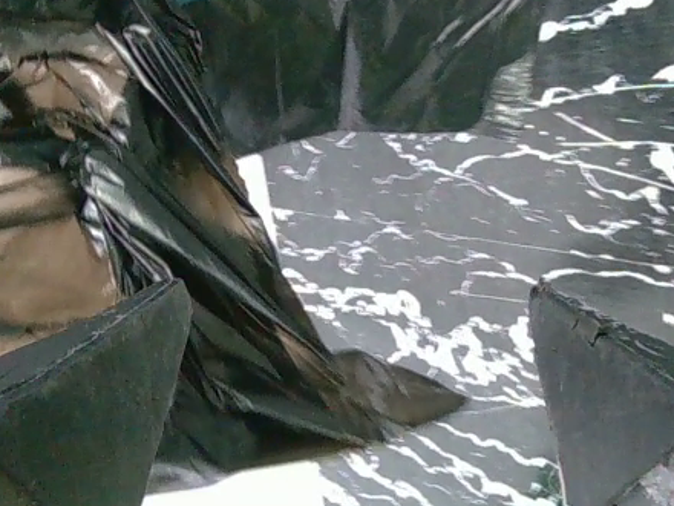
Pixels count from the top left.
> distance from camera to the spot at pixel <653, 26>?
[A] 26.6 centimeters [B] 17.9 centimeters [C] 12.0 centimeters
[A] 26.6 centimeters
> What is the depth value of the spot at pixel <198, 477>?
[A] 15.2 centimeters [B] 21.7 centimeters
[B] 21.7 centimeters
> Camera-to-spot at pixel <290, 313> range?
[A] 44.8 centimeters [B] 24.1 centimeters
[B] 24.1 centimeters
> Need depth of the spot at pixel <143, 103> from the camera.
[A] 34.8 centimeters [B] 12.9 centimeters [C] 21.2 centimeters [D] 7.8 centimeters
[C] 21.2 centimeters
